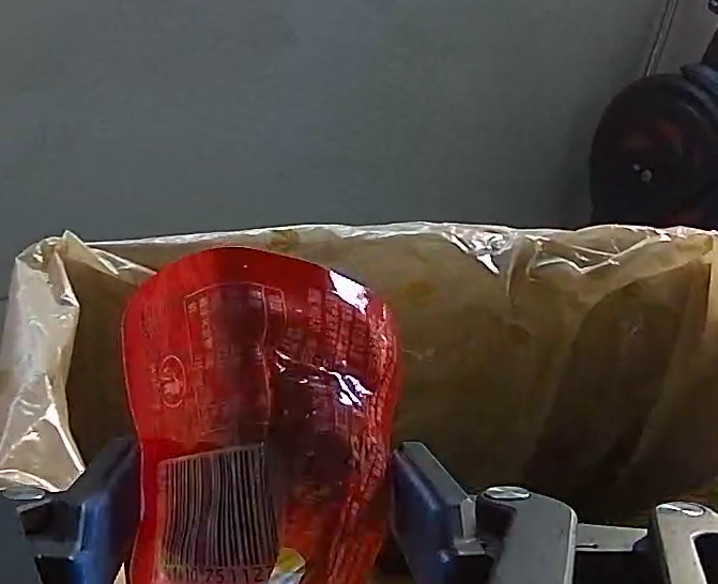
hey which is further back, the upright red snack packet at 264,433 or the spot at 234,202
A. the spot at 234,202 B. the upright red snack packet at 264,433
A

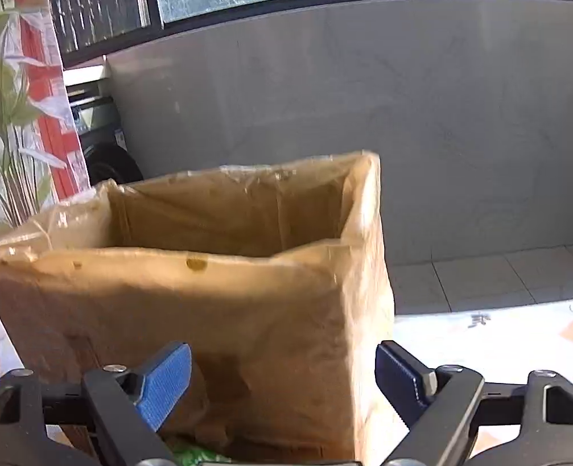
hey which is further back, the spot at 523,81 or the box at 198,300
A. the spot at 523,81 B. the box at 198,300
A

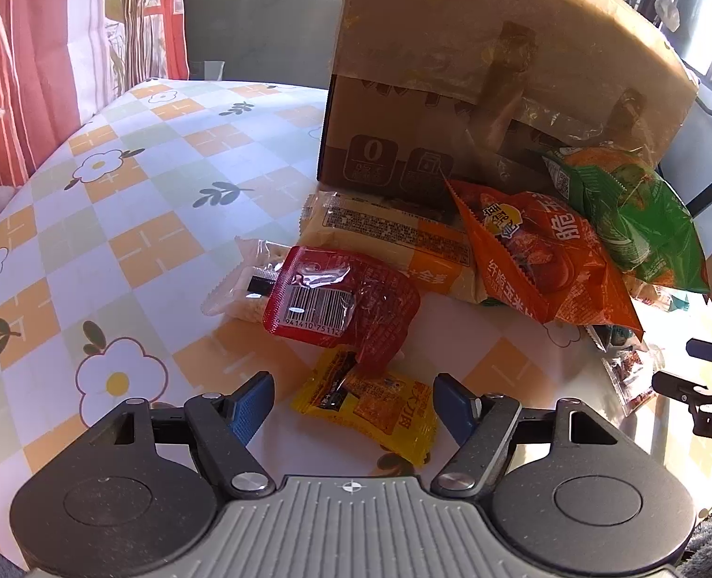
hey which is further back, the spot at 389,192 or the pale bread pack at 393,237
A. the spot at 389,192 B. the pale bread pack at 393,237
A

